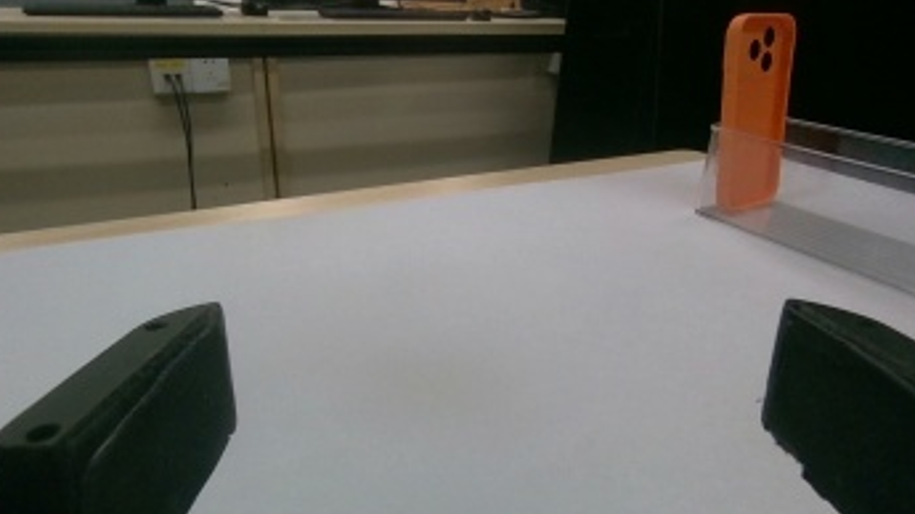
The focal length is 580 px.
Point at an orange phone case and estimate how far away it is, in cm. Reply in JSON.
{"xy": [762, 30], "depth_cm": 44.8}
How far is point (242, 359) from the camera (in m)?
0.281
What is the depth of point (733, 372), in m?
0.285
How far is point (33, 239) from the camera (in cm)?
44.2
